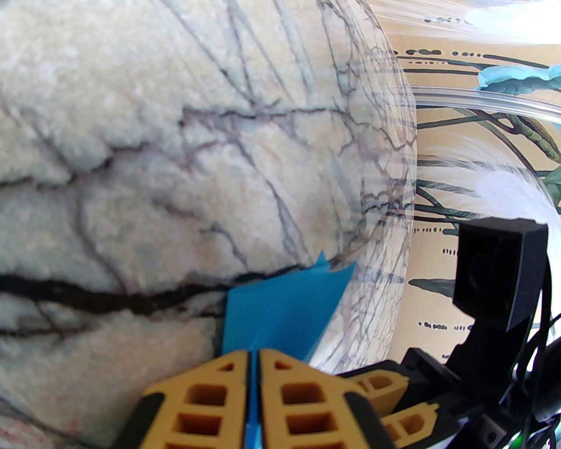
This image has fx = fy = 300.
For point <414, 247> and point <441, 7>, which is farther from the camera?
point <414, 247>
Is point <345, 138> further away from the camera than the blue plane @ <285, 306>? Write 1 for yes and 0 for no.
1
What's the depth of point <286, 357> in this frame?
80 mm
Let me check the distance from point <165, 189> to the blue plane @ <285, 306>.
71 mm
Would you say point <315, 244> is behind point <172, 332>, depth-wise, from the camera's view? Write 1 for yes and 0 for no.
1
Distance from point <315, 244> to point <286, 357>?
71 mm
